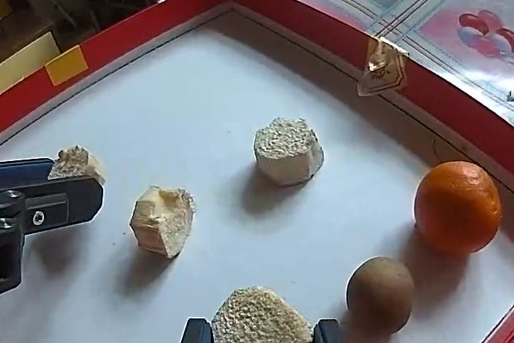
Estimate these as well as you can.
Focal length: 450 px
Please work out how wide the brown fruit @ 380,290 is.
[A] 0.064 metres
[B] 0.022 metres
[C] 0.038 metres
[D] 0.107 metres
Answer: B
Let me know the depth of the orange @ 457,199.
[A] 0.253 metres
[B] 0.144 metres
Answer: B
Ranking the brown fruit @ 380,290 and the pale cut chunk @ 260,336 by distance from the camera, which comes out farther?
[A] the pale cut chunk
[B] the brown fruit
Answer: B
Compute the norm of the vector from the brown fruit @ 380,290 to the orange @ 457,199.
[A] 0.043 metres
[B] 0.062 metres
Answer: A
